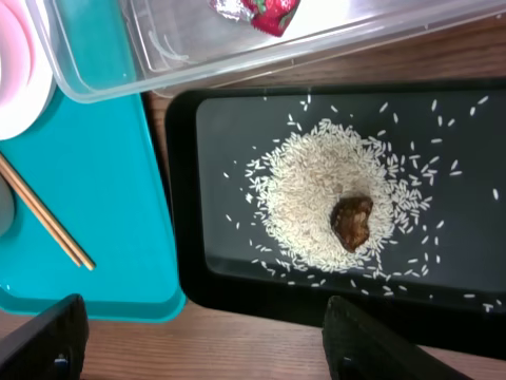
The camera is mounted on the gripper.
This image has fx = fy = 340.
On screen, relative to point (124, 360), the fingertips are higher.
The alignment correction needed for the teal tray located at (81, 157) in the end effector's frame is 13 cm left and 4 cm down.
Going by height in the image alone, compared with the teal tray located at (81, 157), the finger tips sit lower.
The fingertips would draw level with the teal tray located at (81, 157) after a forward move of 26 cm.
